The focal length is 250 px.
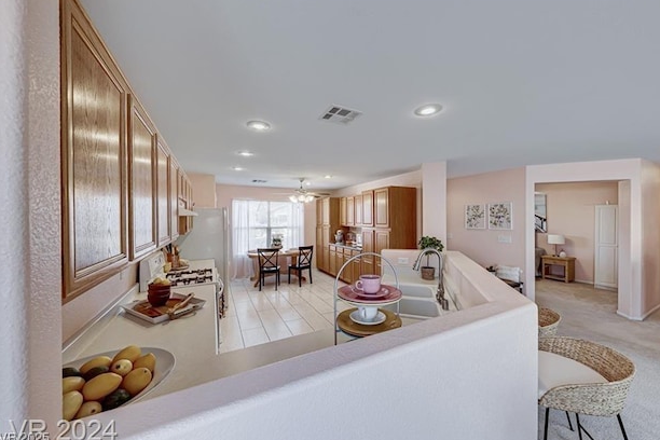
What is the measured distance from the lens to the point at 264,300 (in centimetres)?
458

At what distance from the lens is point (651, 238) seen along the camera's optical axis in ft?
12.0

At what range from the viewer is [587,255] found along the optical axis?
17.6ft

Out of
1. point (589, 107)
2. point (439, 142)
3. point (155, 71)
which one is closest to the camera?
point (155, 71)

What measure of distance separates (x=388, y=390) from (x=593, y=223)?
23.3ft

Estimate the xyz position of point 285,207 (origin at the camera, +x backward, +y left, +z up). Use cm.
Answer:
(-700, 122, 34)

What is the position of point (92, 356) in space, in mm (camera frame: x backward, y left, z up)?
(-1145, 1060, -610)

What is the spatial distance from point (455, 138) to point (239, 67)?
213cm

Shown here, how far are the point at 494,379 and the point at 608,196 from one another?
670 centimetres

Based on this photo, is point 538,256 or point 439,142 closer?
point 439,142

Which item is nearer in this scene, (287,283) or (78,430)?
(78,430)

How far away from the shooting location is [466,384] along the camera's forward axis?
30.8 inches

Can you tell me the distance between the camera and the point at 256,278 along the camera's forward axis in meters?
5.88

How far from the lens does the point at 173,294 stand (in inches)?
82.9

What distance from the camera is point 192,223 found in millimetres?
4185

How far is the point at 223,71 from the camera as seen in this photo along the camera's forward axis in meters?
1.40

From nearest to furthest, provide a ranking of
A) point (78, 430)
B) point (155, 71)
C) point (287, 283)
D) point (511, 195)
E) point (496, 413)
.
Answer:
point (78, 430), point (496, 413), point (155, 71), point (511, 195), point (287, 283)

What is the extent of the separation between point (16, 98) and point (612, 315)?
5864mm

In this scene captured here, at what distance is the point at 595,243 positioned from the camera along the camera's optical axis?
5208 mm

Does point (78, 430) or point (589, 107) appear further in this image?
point (589, 107)

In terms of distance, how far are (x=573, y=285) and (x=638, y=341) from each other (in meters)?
2.80

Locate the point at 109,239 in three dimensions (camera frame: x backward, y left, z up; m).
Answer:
(-0.82, 0.71, -0.06)

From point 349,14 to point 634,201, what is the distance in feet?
15.8
